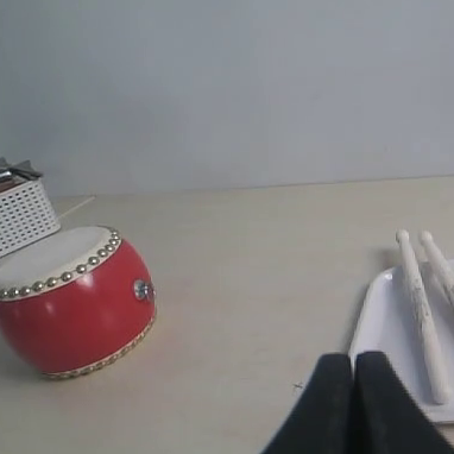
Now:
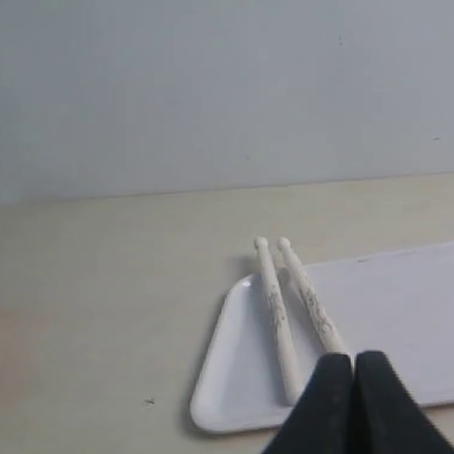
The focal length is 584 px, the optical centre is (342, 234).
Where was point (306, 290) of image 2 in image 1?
[450, 286]
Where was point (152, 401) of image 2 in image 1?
[300, 386]
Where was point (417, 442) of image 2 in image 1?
on the gripper
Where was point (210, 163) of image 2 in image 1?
[352, 155]
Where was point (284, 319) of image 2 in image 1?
[428, 315]
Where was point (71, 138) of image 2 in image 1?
[225, 131]
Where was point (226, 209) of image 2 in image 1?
[366, 201]
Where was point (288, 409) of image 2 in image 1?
[435, 407]
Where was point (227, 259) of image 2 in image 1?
[368, 251]
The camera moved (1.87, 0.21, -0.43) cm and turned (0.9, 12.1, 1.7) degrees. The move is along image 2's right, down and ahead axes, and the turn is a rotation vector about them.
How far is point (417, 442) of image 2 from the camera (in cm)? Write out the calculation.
In image 1: it moves with the camera, so can't triangulate
Depth ~ 8.2 cm
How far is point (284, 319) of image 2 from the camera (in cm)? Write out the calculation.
In image 1: (428, 315)
Lens distortion: small
Corrected for the turn = (428, 315) rotated by (-0.9, -12.1, -1.7) degrees = (307, 323)
Shift in x = 307 - 284 = 23 px
Pixels from centre = 307 - 342 = -35 px
Depth = (focal length * move right - pixels from centre * move ahead) / shift = (584 * 1.87 - (-35) * (-0.43)) / 23 = (1092.08 - 15.05) / 23 = 1077.03 / 23 = 46.8 cm
